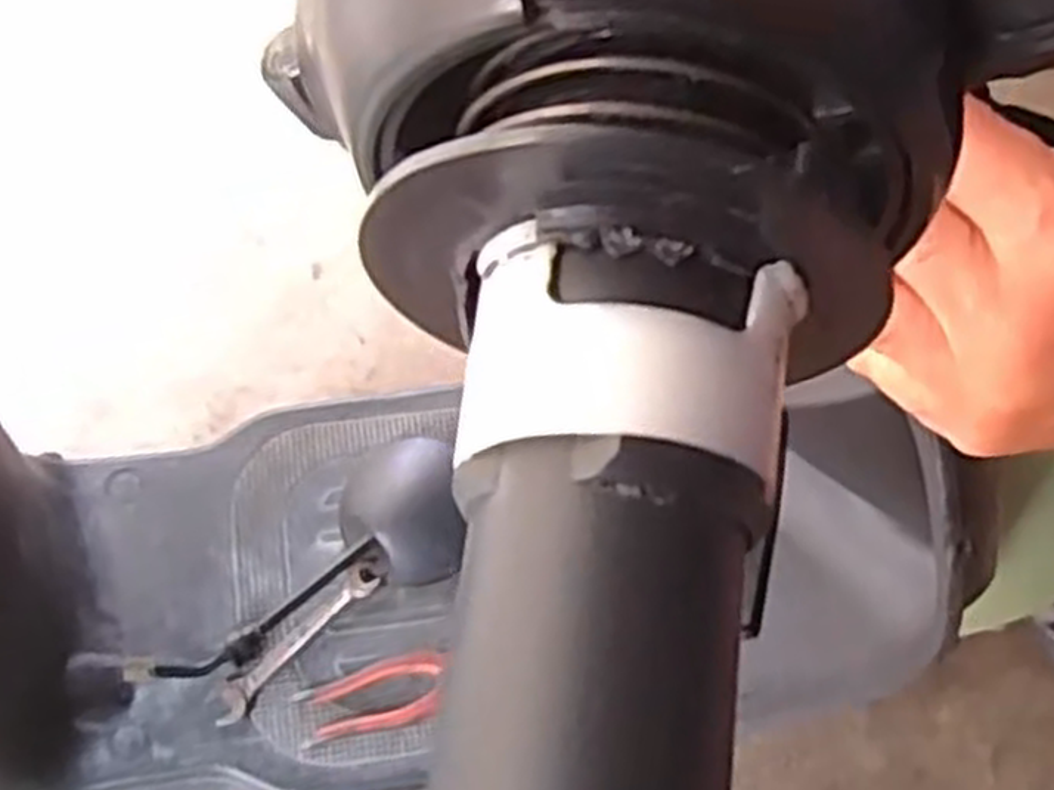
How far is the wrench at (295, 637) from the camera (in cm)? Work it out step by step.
Edges: (223, 707), (383, 558)
Real size parallel to the image plane ≈ 15.2 cm
Size in pixels = sqrt((383 - 223)^2 + (707 - 558)^2) = 219 px
Focal length ≈ 1150 px
Distance from the camera = focal length * real size / size in pixels = 1150 * 15.2 / 219 = 79.8 cm
